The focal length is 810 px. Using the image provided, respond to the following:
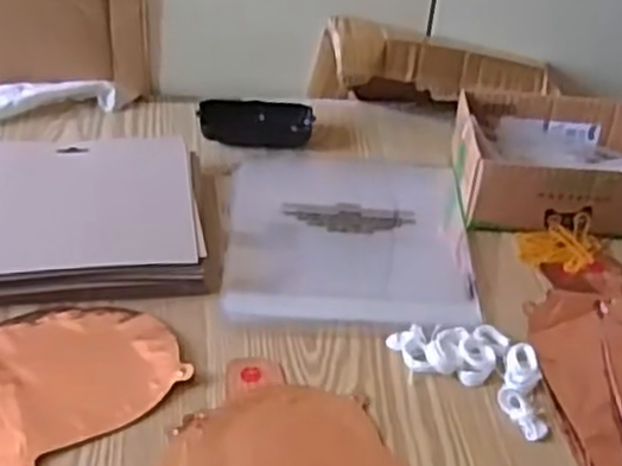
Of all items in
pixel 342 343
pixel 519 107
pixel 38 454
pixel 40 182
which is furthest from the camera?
pixel 519 107

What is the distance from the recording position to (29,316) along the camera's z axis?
2.019 feet

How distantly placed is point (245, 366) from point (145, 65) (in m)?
0.401

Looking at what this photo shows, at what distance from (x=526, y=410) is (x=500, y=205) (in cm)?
21.1

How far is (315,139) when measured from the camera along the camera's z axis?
83.2 centimetres

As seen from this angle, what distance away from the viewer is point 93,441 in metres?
0.527

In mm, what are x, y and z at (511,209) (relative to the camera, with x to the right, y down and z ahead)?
(176, -21, 712)

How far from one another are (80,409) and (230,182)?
286 mm

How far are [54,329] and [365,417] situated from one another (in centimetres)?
23.8

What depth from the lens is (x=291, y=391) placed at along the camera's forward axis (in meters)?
0.568

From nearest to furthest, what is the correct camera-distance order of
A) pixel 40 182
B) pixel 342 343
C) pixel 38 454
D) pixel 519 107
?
pixel 38 454 < pixel 342 343 < pixel 40 182 < pixel 519 107

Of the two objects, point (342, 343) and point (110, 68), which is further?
point (110, 68)

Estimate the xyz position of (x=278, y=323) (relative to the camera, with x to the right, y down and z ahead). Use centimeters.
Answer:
(-2.5, 7.0, 62.2)

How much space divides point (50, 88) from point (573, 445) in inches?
23.47

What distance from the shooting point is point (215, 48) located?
855 mm

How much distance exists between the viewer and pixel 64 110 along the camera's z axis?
0.834m

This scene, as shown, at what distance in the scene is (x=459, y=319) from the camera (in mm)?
629

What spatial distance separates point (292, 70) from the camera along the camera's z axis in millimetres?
879

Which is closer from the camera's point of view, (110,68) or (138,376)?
(138,376)

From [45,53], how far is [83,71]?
3.9 cm

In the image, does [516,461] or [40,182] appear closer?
[516,461]

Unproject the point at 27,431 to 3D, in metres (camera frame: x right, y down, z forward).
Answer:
(-0.185, 0.129, 0.526)

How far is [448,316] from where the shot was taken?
633 millimetres
